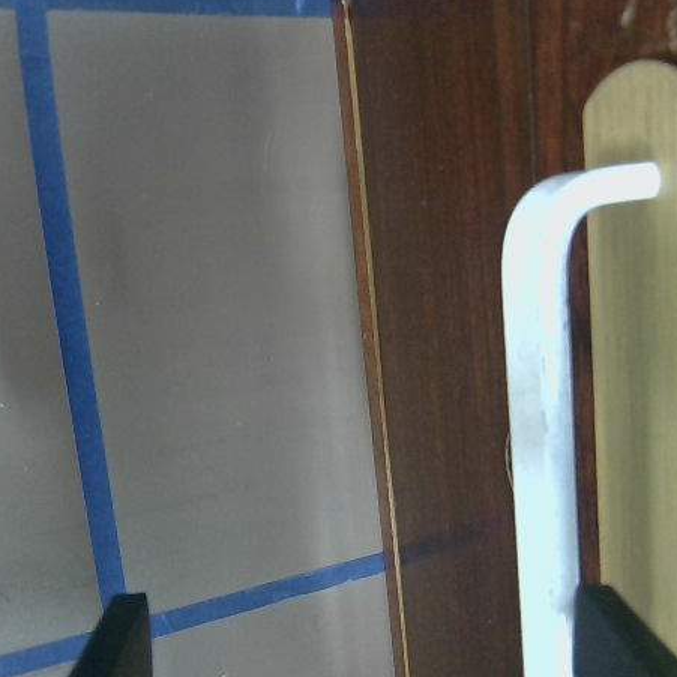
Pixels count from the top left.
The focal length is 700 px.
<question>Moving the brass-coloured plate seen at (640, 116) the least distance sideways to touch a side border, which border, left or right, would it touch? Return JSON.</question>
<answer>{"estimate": "right"}</answer>
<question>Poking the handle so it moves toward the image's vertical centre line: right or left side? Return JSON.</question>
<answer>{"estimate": "right"}</answer>
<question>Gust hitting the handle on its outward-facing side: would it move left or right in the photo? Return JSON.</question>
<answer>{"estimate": "left"}</answer>
